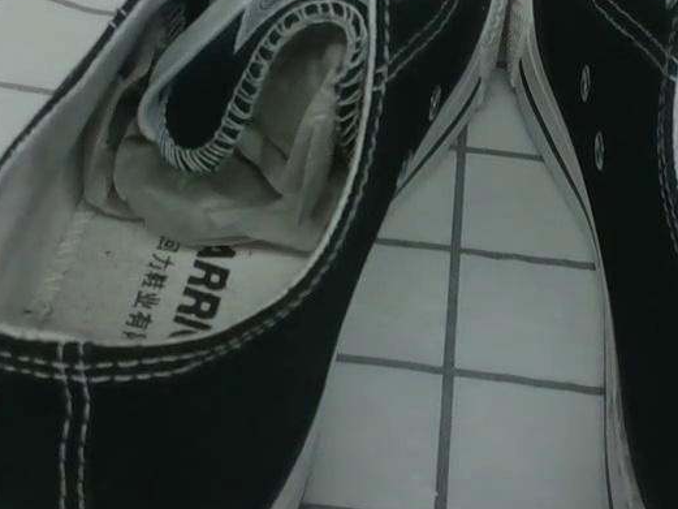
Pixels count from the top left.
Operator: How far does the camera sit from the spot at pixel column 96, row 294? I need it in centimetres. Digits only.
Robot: 23.6
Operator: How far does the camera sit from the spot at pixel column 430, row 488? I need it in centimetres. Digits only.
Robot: 24.1
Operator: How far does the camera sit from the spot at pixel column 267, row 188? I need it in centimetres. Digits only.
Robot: 24.8
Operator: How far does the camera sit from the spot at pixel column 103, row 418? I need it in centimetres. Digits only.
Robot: 16.3
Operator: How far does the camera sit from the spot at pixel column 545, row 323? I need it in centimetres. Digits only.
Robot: 27.4
